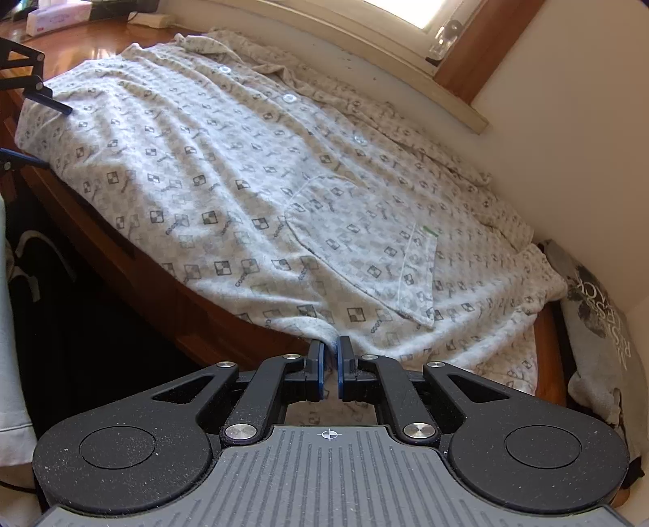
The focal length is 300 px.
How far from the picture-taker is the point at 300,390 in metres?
0.087

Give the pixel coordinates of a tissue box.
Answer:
[56, 16]

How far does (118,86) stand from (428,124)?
449 mm

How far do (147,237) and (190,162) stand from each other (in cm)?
6.9

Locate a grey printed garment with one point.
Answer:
(600, 324)

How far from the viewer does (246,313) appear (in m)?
0.167

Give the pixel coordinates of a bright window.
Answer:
[405, 8]

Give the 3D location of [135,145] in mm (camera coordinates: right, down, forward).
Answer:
(-156, -99, 189)

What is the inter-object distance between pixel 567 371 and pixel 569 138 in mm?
363

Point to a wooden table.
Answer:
(162, 292)

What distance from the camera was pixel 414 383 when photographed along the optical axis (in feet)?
0.267

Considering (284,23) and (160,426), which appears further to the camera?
(284,23)

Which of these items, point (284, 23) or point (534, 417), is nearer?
point (534, 417)

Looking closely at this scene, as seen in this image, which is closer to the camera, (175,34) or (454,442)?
(454,442)

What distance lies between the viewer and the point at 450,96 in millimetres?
376

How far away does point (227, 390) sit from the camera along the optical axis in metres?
0.074

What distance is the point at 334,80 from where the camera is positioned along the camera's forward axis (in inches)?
17.55

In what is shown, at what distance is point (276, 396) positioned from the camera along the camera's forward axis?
0.071m

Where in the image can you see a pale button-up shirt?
(259, 170)

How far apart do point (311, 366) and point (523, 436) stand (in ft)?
0.219

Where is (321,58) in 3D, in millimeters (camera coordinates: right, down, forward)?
(-17, -369, 437)

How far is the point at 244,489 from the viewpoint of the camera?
39mm
